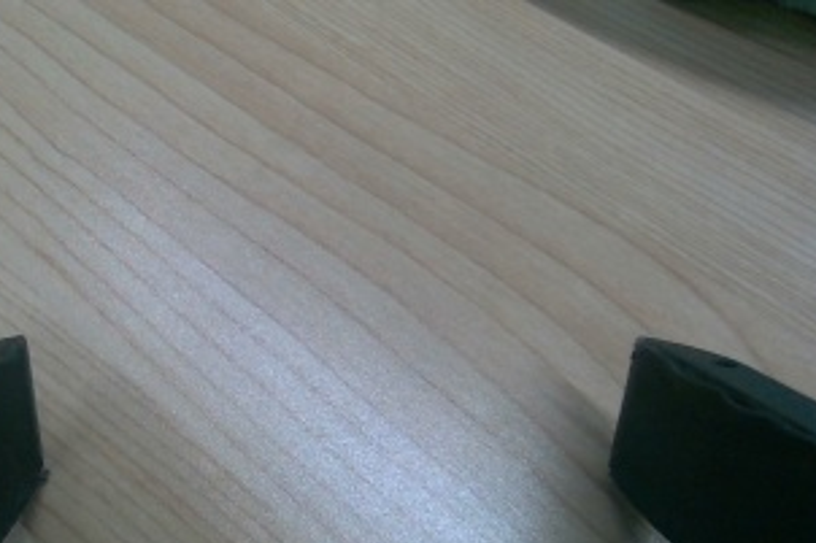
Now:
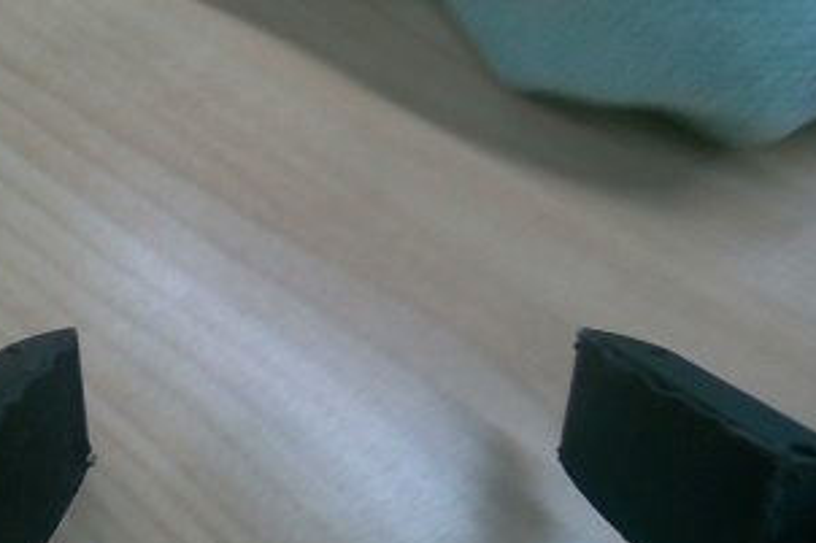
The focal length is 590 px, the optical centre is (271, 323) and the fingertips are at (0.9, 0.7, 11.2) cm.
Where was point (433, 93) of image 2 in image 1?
out of view
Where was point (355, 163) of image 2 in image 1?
[490, 55]
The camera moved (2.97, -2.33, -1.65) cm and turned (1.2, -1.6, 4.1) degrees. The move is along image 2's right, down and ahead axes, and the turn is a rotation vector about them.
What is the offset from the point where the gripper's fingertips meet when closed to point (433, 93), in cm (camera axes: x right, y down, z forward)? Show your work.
In image 1: out of view, so can't triangulate
Estimated depth ≈ 16.6 cm
Right of the camera = (x − centre x) × depth ÷ focal length = (433 − 271) × 16.6 ÷ 590 = 4.6 cm
Down from the camera = (y − centre y) × depth ÷ focal length = (93 − 323) × 16.6 ÷ 590 = -6.5 cm
Offset = (right, down, depth) − fingertips = (4.6, -6.5, 16.6) − (0.9, 0.7, 11.2) = (3.7, -7.2, 5.4) cm
Between the fingers? no
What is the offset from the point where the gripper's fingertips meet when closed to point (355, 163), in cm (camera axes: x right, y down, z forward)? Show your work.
In image 1: (490, 55)
Lens distortion: small
Without the rotation = (490, 55) rotated by (-1.2, 1.6, -4.1) degrees = (487, 52)
Disparity in x = 487 − 355 = 132 px
Pixels from centre = 487 − 271 = 216 px
Depth = (focal length × move right − pixels from centre × move ahead) ÷ disparity = (590 × 2.97 − 216 × (-1.65)) ÷ 132 = (1752.3 − (-356.4)) ÷ 132 = 2108.7 ÷ 132 = 16.0 cm
Right of the camera = (x − centre x) × depth ÷ focal length = (355 − 271) × 16.0 ÷ 590 = 2.3 cm
Down from the camera = (y − centre y) × depth ÷ focal length = (163 − 323) × 16.0 ÷ 590 = -4.3 cm
Offset = (right, down, depth) − fingertips = (2.3, -4.3, 16.0) − (0.9, 0.7, 11.2) = (1.4, -5.0, 4.8) cm
Between the fingers? no
